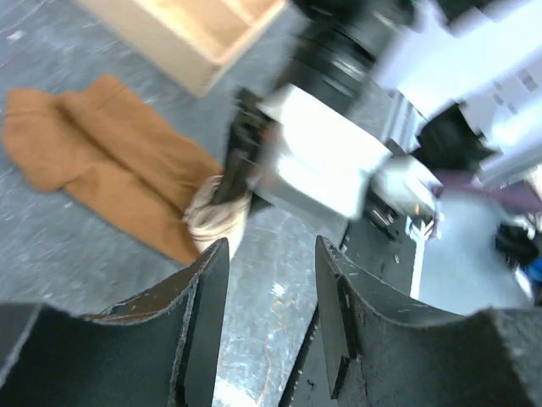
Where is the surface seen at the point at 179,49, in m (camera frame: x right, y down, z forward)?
(-0.094, -0.151, 0.321)

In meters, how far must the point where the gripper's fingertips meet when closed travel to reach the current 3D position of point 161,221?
0.139

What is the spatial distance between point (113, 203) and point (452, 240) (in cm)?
51.2

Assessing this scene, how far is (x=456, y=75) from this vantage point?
0.657m

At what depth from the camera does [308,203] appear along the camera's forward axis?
5.56 inches

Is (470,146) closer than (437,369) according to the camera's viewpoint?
No

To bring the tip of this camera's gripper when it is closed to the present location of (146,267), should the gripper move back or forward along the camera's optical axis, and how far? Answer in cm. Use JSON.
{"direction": "forward", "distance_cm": 9.9}

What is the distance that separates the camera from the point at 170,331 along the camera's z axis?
0.219ft

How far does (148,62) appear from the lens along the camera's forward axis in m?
0.339

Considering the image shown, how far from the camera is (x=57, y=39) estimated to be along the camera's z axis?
28.9 cm

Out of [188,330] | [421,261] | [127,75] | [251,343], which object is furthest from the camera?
[421,261]

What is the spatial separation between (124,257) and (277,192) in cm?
15.6

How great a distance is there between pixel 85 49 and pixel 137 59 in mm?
47

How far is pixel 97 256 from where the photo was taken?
9.11 inches

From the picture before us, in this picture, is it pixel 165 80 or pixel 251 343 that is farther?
pixel 165 80

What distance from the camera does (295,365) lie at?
0.930 ft

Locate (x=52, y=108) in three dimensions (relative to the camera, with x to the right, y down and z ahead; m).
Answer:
(-0.167, -0.071, 0.245)

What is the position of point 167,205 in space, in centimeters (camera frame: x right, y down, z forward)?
(-8.7, 0.1, 26.7)

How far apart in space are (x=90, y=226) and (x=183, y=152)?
0.097 m

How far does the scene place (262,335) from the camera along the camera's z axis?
0.278m

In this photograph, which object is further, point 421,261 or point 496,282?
point 496,282

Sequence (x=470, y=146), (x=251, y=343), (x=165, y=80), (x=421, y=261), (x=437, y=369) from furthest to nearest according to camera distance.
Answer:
(x=421, y=261), (x=470, y=146), (x=165, y=80), (x=251, y=343), (x=437, y=369)

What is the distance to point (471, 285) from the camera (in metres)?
0.512

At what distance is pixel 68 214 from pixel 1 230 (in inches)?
1.49

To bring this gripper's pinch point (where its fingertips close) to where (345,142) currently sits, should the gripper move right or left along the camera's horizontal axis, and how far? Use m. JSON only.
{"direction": "right", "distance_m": 0.032}

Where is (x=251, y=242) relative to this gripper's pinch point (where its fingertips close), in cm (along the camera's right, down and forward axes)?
(-2.1, 1.7, 16.4)
